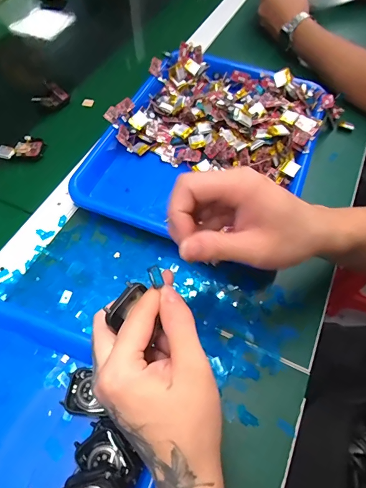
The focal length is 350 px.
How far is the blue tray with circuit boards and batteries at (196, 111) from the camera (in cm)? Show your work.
Edges: (249, 66), (160, 236)
Real size ~ 25.3 cm
Size in pixels = sqrt((249 - 160)**2 + (236 - 66)**2) = 192 px
Depth = focal length * real size / size in pixels = 350 * 25.3 / 192 = 46.1 cm
